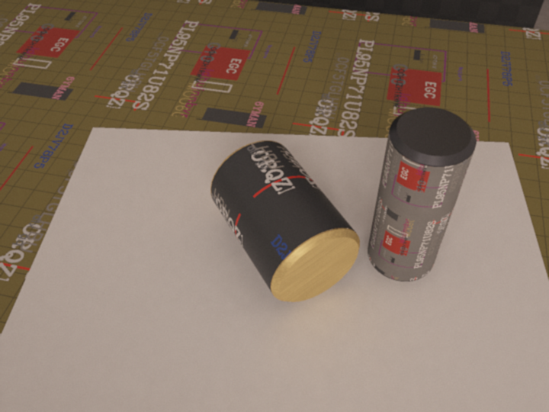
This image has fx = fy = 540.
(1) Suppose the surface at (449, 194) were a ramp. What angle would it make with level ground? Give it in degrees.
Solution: 90 deg
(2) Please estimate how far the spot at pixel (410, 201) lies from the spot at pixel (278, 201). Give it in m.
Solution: 0.090 metres
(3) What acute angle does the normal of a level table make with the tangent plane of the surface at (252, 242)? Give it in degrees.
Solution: 21 deg
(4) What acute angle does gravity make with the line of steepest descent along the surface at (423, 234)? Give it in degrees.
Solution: 0 deg
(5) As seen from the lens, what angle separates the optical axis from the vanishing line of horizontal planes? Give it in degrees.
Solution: 50 deg
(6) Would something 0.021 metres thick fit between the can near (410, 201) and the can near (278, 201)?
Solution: No
